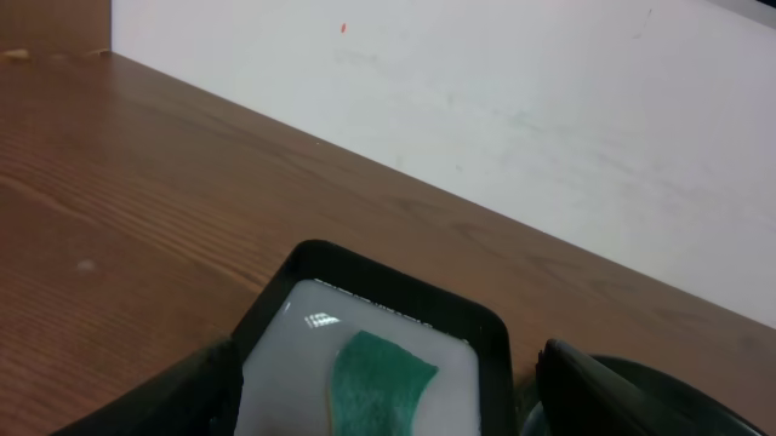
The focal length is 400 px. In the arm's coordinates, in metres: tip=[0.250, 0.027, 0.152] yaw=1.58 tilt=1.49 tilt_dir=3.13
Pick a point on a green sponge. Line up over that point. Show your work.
Green sponge: at (381, 377)
Spot straight below the gripper: below the image
Gap right in the image ≈ 0.042 m
Gap up in the image ≈ 0.098 m
Image right, in the arm's axes = (cos(yaw), sin(yaw)) = (cos(1.58), sin(1.58)) = (-0.009, 1.000)
Image up, in the arm's axes = (-sin(yaw), cos(yaw)) = (-1.000, -0.009)
Move = gap right × image right + gap up × image up = 0.042 × (-0.009, 1.000) + 0.098 × (-1.000, -0.009) = (-0.098, 0.041) m
Goal = tip + move = (0.250, 0.027) + (-0.098, 0.041) = (0.152, 0.068) m
Distance to move = √((-0.098)² + 0.041²) = 0.106 m
Lined up before moving (within 0.02 m)? 0.106 ≥ 0.02, so no
